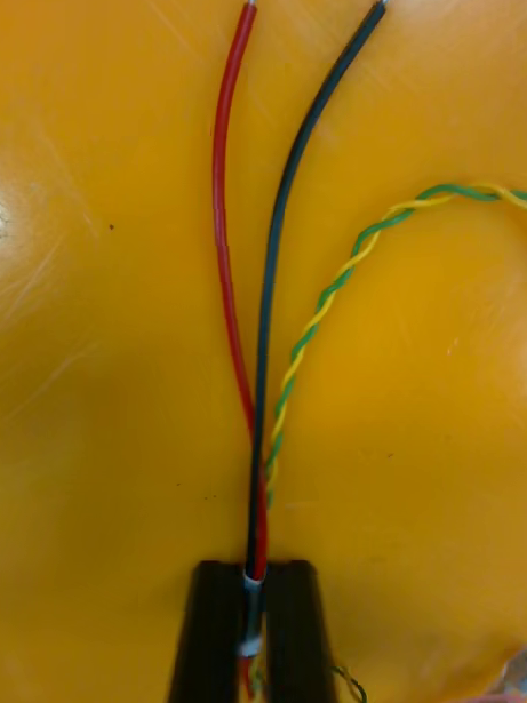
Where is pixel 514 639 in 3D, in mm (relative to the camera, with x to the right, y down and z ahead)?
(59, 67, 104)

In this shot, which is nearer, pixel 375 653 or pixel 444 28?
pixel 444 28

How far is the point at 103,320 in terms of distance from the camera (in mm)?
77

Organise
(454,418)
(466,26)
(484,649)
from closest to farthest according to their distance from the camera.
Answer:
(466,26) → (454,418) → (484,649)

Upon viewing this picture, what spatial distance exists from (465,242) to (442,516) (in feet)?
0.180

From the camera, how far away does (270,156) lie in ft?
0.226

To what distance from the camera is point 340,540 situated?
0.094m

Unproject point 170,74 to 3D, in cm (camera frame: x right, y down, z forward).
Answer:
(-1.3, -4.0, 6.5)

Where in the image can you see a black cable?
[263,333]

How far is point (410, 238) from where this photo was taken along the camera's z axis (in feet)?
0.241

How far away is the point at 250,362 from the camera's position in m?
0.080

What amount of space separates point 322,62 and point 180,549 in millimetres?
93

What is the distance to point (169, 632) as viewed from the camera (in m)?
0.103

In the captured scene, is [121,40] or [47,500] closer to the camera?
[121,40]

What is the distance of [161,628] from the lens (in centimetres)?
10.3

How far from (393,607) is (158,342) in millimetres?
79

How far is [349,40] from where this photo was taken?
64 mm

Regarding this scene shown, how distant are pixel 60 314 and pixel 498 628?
117 mm
